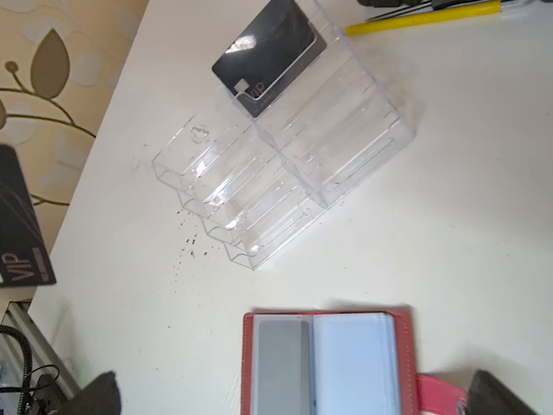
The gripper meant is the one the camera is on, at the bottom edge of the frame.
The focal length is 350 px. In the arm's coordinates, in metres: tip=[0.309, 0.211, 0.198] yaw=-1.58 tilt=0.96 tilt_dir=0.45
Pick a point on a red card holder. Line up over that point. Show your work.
Red card holder: pixel (430, 394)
Spot straight below the gripper: (431, 362)
Error right in the image ~ -0.003 m
Error up in the image ~ -0.018 m
Image right, in the arm's axes = (cos(yaw), sin(yaw)) = (cos(-1.58), sin(-1.58)) = (-0.009, -1.000)
Image up, in the arm's axes = (-sin(yaw), cos(yaw)) = (1.000, -0.009)
Move = error right * image right + error up * image up = -0.003 * (-0.009, -1.000) + (-0.018) * (1.000, -0.009) = (-0.018, 0.003) m
Goal = tip + move = (0.309, 0.211) + (-0.018, 0.003) = (0.291, 0.214) m
Length of the move = sqrt((-0.018)**2 + 0.003**2) = 0.018 m
Lined up before the move (within 0.02 m)? 0.018 < 0.02, so yes
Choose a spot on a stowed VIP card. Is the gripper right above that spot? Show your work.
Stowed VIP card: pixel (277, 44)
Spot straight below the gripper: (431, 362)
Error right in the image ~ -0.072 m
Error up in the image ~ 0.223 m
Image right, in the arm's axes = (cos(yaw), sin(yaw)) = (cos(-1.58), sin(-1.58)) = (-0.009, -1.000)
Image up, in the arm's axes = (-sin(yaw), cos(yaw)) = (1.000, -0.009)
Move = error right * image right + error up * image up = -0.072 * (-0.009, -1.000) + 0.223 * (1.000, -0.009) = (0.224, 0.070) m
Goal = tip + move = (0.309, 0.211) + (0.224, 0.070) = (0.533, 0.281) m
Length of the move = sqrt(0.224**2 + 0.070**2) = 0.235 m
Lined up (within 0.02 m)? 0.235 >= 0.02, so no
